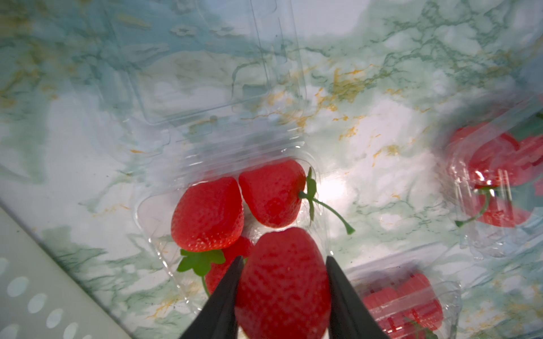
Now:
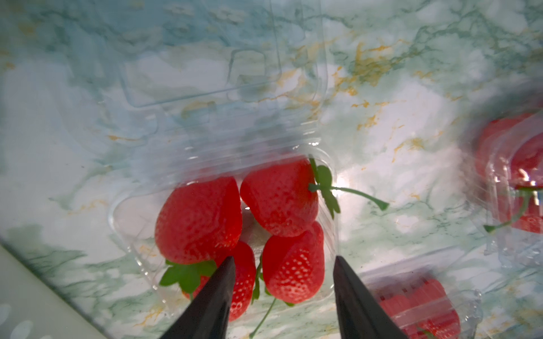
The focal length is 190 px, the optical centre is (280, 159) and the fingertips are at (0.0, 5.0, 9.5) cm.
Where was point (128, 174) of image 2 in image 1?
[143, 179]
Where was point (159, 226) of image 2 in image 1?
[174, 222]
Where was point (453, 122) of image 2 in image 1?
[424, 130]
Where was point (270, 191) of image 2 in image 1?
[265, 188]
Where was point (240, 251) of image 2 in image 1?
[240, 244]
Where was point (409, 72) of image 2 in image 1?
[381, 90]
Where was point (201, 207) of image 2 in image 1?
[209, 203]
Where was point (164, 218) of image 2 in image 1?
[179, 214]
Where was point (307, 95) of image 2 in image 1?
[294, 112]
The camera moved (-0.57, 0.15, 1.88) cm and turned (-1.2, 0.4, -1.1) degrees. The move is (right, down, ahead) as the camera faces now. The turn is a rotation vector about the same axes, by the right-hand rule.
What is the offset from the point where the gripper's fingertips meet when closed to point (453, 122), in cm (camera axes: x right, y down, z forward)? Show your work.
Match in image 1: (424, 130)
Lens distortion: small
Corrected for the turn = (424, 130) rotated by (1.2, -0.4, 1.1) degrees = (423, 129)
Disparity in x = 423 - 453 = -30 px
Pixels from centre = 423 - 280 = 143 px
Depth = (focal length * move right - pixels from centre * move ahead) / disparity = (190 * (-0.57) - 143 * 1.88) / (-30) = (-108.3 - 268.84) / (-30) = -377.14 / (-30) = 12.6 cm
Right of the camera ~ 11.4 cm
Down from the camera ~ -2.3 cm
From the fingertips = (right, down, depth) - fingertips = (11.4, -2.3, 12.6) - (0.0, 5.0, 9.5) = (11.4, -7.3, 3.1) cm
Between the fingers? no
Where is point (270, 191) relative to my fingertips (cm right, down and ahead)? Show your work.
Match in image 1: (265, 188)
Lens distortion: small
Corrected for the turn = (265, 188) rotated by (1.2, -0.4, 1.1) degrees = (263, 184)
Disparity in x = 263 - 270 = -7 px, too small to triangulate
Estimated depth ~ 8.9 cm
Right of the camera = (x - centre x) * depth / focal length = (270 - 280) * 8.9 / 190 = -0.5 cm
Down from the camera = (y - centre y) * depth / focal length = (191 - 159) * 8.9 / 190 = 1.5 cm
From the fingertips = (right, down, depth) - fingertips = (-0.5, 1.5, 8.9) - (0.0, 5.0, 9.5) = (-0.5, -3.5, -0.6) cm
Between the fingers? no
